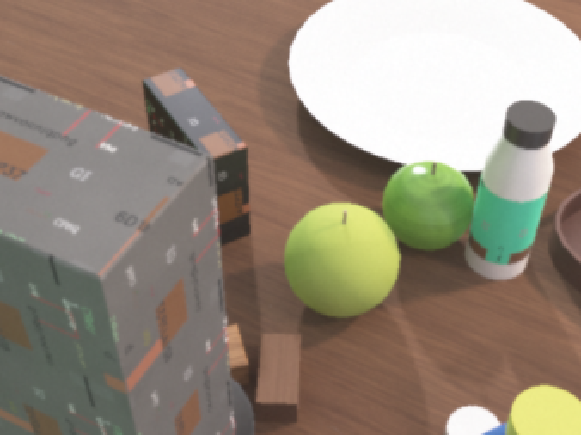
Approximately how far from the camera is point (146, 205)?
0.261 meters

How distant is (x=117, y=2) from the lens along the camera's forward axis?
82.9 centimetres

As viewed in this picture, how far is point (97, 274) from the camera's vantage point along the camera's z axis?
24.3 cm

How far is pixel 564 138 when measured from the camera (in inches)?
26.53

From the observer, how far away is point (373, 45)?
2.562 ft
